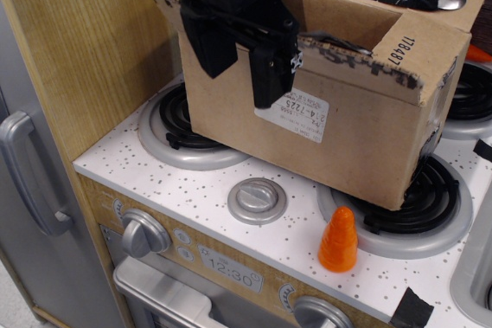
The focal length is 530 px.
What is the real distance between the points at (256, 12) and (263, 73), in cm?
3.4
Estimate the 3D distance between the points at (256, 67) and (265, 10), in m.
0.03
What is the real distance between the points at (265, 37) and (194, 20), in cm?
5.8
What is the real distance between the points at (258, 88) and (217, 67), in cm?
5.7
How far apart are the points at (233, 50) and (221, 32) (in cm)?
4.0
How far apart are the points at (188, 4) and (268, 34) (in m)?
0.07
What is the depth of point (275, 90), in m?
0.34
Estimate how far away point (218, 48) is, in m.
0.36
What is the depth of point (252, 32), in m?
0.32
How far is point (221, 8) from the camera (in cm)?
30.3
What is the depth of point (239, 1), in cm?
29.7
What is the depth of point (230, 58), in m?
0.38
